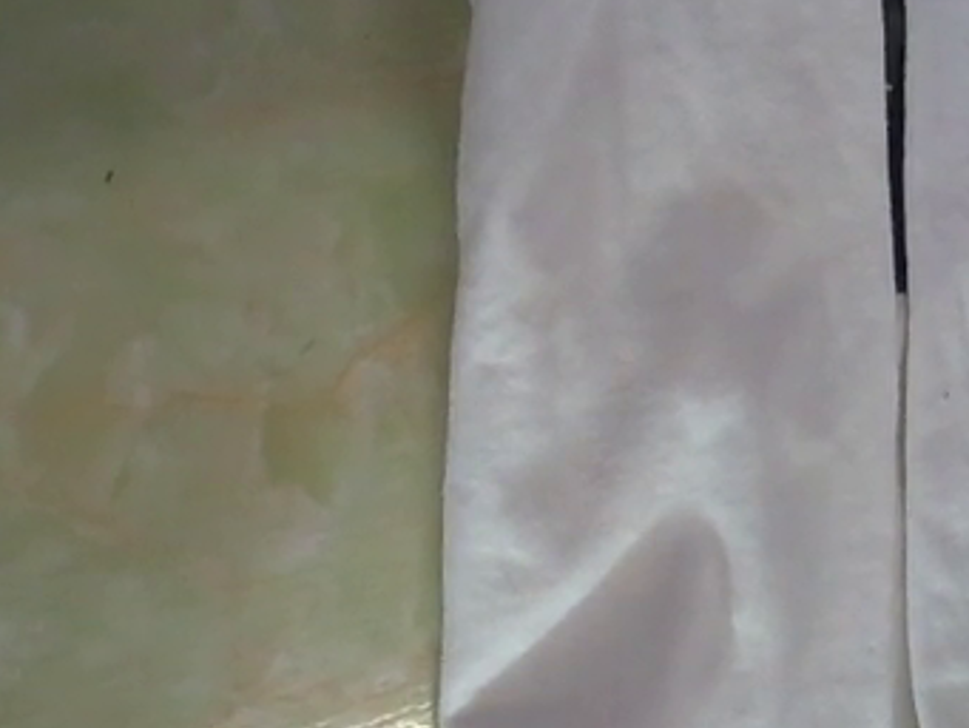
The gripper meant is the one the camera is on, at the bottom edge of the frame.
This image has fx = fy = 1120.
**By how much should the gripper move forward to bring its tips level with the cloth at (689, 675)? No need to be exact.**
11cm forward.

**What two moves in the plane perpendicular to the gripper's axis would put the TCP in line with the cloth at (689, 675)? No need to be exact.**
It's 2cm to the right and 10cm down.

